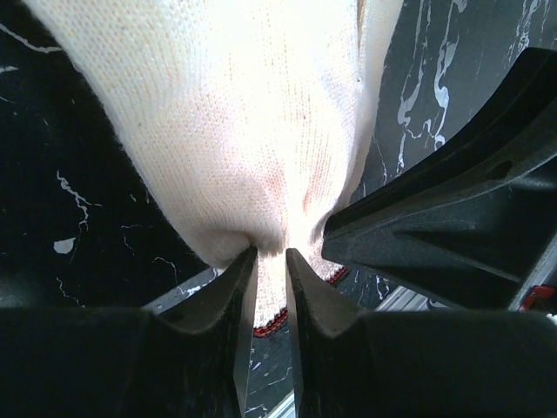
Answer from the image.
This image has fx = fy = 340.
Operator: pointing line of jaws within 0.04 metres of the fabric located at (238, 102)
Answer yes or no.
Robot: No.
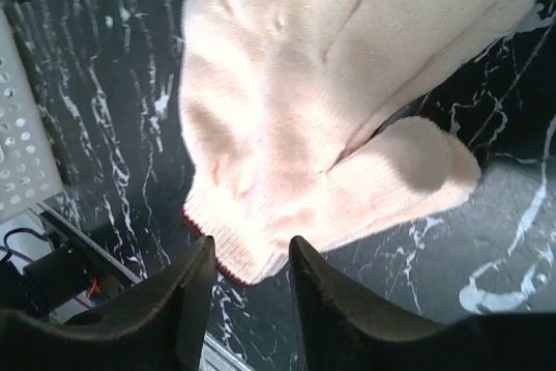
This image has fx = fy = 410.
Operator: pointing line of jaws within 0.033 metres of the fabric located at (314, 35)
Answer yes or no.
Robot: No.
